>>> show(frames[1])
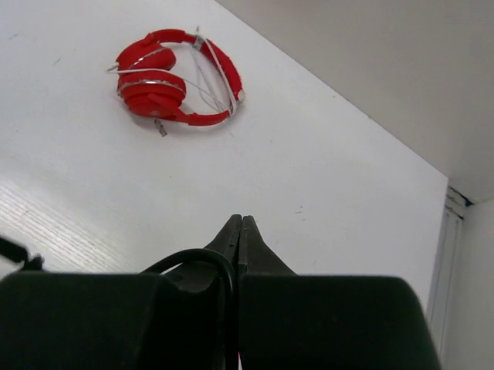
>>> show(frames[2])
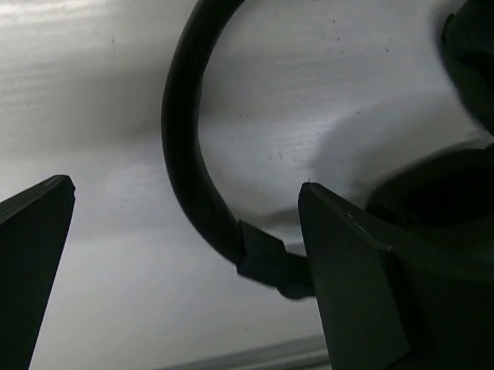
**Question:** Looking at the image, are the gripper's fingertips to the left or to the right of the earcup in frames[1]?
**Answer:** right

